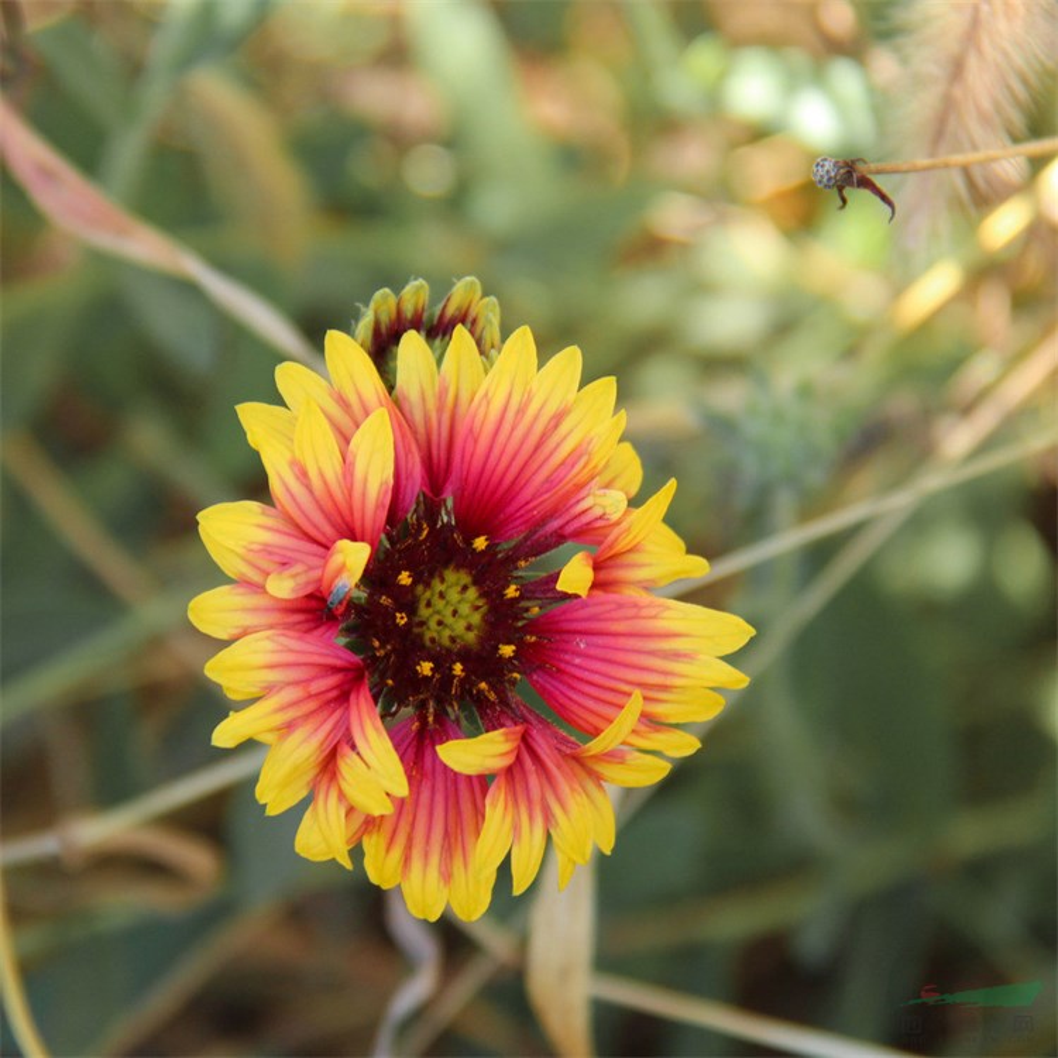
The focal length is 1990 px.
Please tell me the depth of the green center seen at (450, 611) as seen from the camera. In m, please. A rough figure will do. 0.20 m.
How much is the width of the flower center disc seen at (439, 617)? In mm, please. About 21 mm, judging by the image.
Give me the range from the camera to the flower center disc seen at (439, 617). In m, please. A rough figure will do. Maybe 0.20 m.
